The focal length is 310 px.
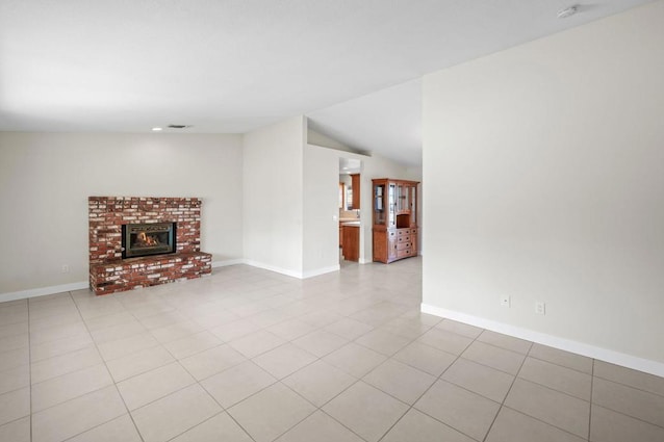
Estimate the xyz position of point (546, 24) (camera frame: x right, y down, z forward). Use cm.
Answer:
(177, -162, 256)

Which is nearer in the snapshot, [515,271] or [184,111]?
[515,271]

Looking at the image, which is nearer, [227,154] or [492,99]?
[492,99]

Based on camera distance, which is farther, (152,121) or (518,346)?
(152,121)

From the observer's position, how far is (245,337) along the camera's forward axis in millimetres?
3094

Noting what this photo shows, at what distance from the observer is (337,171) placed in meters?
6.14

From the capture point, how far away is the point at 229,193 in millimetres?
6595

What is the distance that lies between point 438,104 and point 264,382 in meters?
3.30

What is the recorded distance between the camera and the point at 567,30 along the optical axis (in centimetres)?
269

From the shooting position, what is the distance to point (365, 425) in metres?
1.85

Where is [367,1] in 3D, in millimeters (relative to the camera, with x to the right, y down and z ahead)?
(246, -1501, 2120)

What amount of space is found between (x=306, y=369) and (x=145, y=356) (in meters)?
1.46

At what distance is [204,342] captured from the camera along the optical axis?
2.98m

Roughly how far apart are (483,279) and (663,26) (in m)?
2.44

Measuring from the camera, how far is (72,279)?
477cm

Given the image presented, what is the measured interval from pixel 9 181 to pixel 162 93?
2.86 metres

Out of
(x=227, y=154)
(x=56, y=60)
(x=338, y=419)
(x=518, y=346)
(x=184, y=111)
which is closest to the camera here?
(x=338, y=419)

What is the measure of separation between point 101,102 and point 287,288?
10.9ft

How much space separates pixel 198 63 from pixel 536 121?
316 centimetres

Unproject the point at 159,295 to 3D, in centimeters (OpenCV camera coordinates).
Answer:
(-250, 109, 449)

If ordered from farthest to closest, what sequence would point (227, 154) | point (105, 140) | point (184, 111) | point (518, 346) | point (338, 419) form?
point (227, 154)
point (105, 140)
point (184, 111)
point (518, 346)
point (338, 419)

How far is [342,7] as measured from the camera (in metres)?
2.16

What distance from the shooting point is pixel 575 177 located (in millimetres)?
2717
